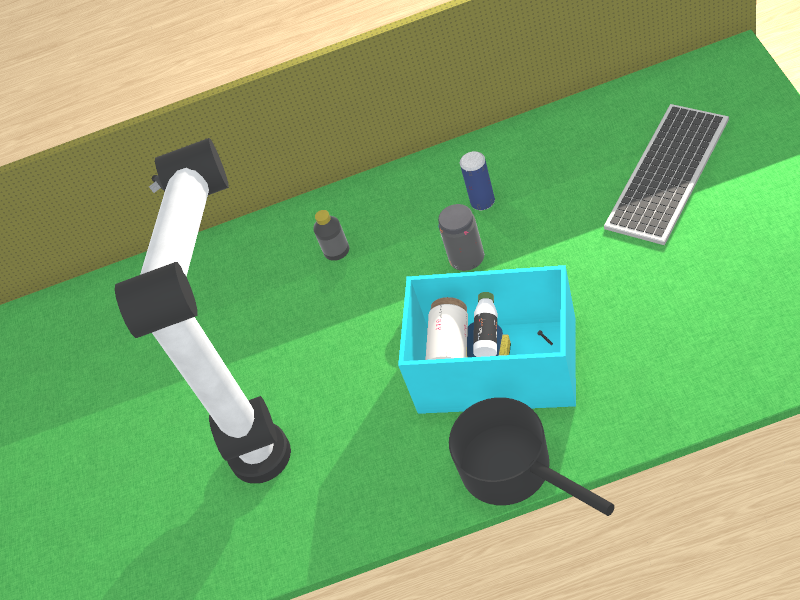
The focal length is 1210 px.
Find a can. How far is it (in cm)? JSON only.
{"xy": [477, 180], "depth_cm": 250.3}
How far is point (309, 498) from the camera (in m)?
2.260
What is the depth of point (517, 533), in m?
2.892
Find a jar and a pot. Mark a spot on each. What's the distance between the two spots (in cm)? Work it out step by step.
Jar: pixel (447, 329), depth ≈ 224.8 cm
Pot: pixel (507, 452), depth ≈ 222.0 cm
Gap in the image plane ≈ 24.9 cm
Depth gap = 224.8 - 222.0 = 2.8 cm
Distance = √(gap in the image plane² + depth gap²) = √(24.9² + 2.8²) = 25.1 cm
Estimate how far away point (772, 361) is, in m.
2.215
